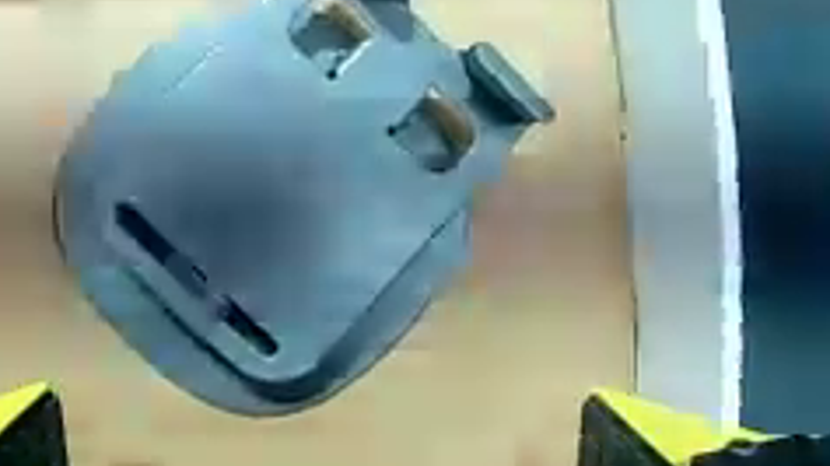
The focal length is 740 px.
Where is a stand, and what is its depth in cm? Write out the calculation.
Position in the image: (267, 208)
Endpoints: (127, 340), (434, 32)
Span in pixels = sqrt((434 - 127)^2 + (340 - 32)^2) = 435 px
Real span ≈ 8.5 cm
Depth = focal length * real span / span in pixels = 740 * 8.5 / 435 = 14.5 cm
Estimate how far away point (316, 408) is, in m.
0.159
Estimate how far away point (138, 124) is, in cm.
13.7
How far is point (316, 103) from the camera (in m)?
0.139
